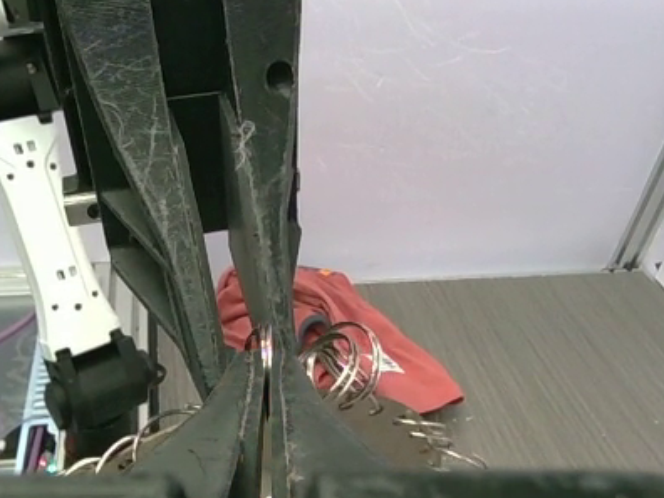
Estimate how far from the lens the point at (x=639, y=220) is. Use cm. 100.4
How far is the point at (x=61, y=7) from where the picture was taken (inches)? 6.1
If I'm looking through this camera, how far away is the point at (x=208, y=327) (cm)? 16.6
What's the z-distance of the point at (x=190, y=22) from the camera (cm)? 17.4
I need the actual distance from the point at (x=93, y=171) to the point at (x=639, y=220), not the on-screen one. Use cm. 96.0
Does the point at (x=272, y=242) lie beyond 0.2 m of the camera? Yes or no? No
